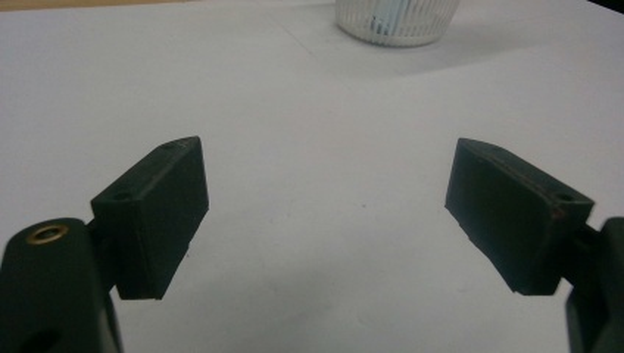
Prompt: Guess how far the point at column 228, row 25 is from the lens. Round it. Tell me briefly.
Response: Roughly 32cm.

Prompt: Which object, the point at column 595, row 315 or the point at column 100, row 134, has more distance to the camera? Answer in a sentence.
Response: The point at column 100, row 134 is farther.

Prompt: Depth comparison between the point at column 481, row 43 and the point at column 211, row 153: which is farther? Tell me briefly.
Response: Probably the point at column 481, row 43.

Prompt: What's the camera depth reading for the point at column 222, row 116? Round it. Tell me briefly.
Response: 22cm or so.

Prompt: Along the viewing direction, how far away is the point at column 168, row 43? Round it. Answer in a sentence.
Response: It's about 29cm away.

